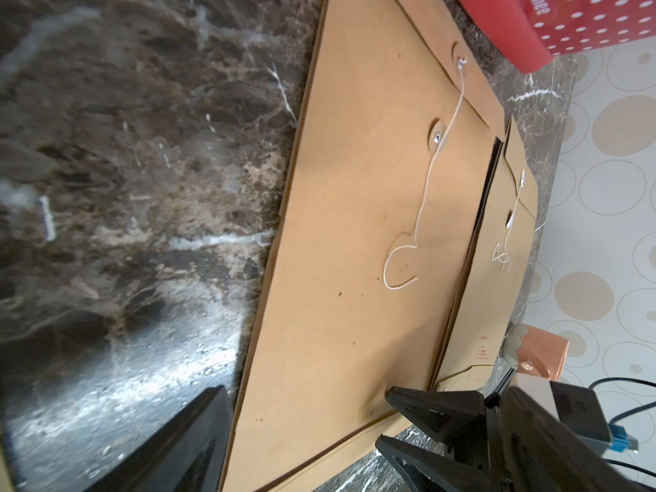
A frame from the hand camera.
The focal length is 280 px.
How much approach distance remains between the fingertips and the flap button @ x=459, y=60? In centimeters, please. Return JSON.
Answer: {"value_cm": 19.8}
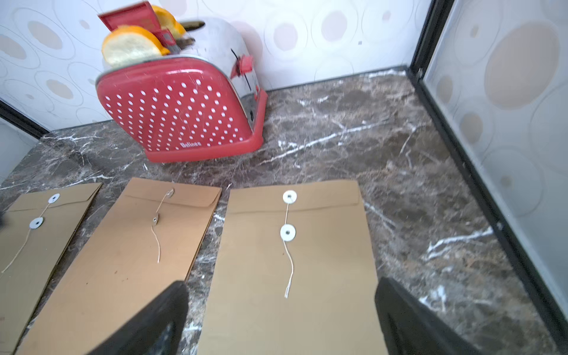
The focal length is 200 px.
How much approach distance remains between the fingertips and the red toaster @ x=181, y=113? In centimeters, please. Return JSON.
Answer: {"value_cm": 28.8}
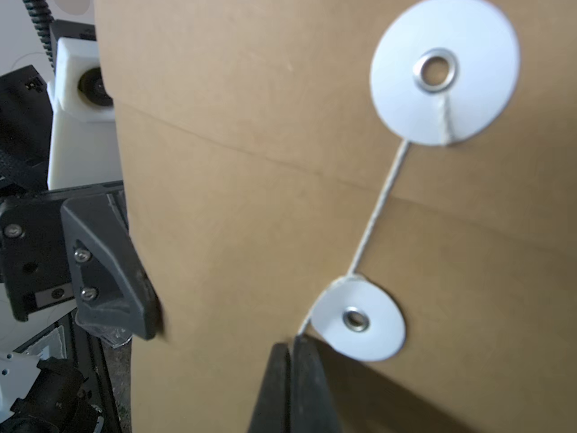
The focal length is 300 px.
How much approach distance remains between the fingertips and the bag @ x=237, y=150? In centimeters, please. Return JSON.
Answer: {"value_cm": 1.1}
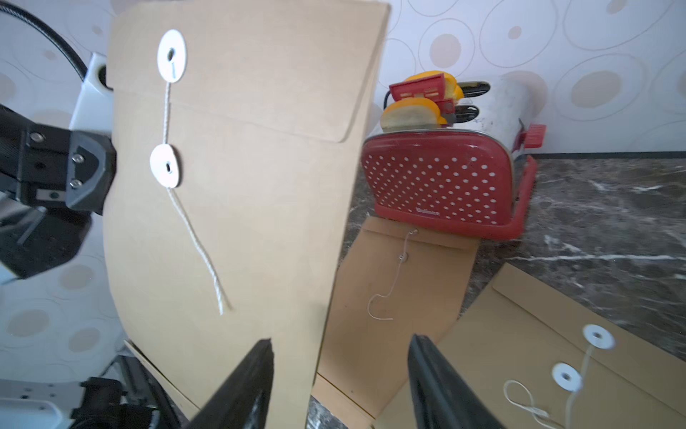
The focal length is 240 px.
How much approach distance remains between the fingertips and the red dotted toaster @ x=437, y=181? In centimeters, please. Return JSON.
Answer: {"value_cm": 29.4}
